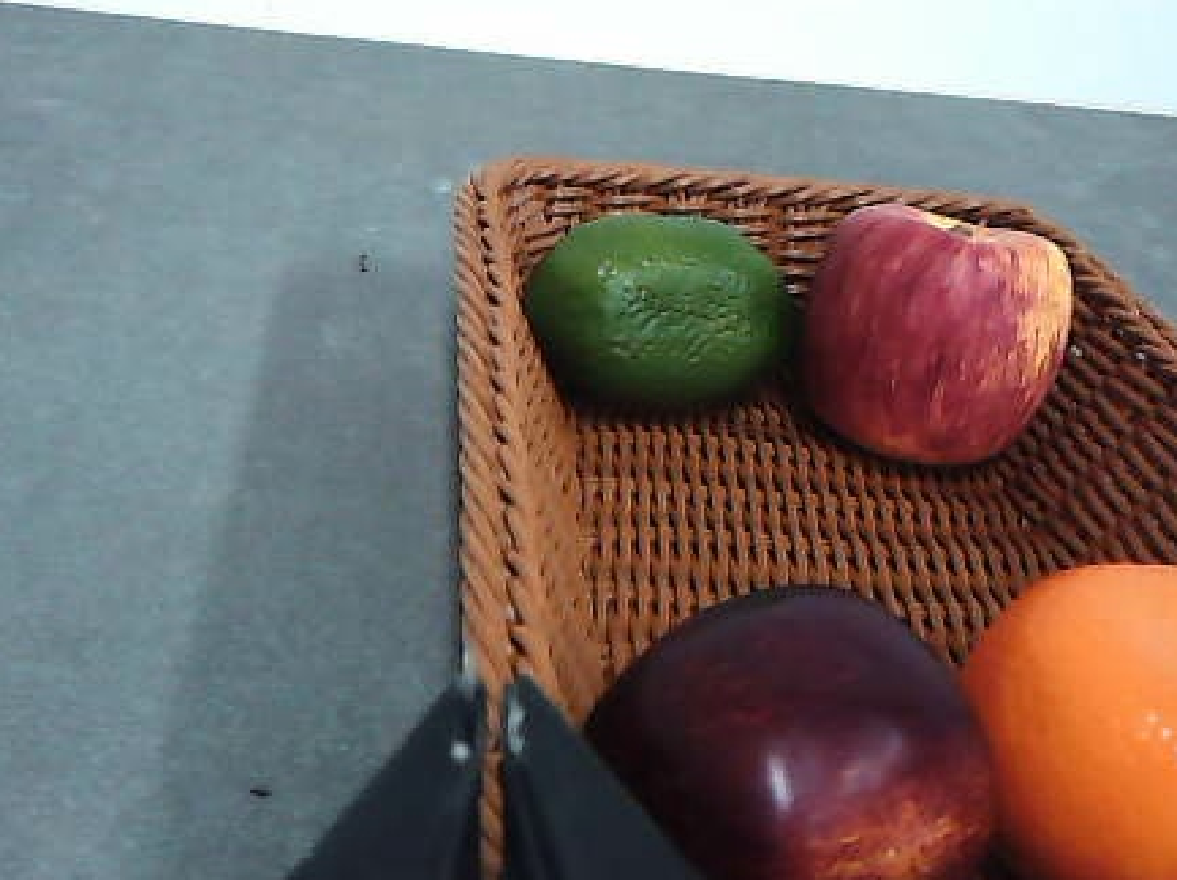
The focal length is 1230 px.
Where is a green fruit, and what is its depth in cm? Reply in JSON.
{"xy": [661, 308], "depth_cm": 34.4}
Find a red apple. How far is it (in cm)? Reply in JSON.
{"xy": [933, 330], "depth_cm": 32.8}
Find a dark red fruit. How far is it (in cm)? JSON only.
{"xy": [795, 753], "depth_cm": 19.1}
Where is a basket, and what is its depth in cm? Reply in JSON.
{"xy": [487, 400], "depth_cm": 27.1}
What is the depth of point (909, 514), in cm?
34.7
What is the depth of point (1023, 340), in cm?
32.9
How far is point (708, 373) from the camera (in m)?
0.351
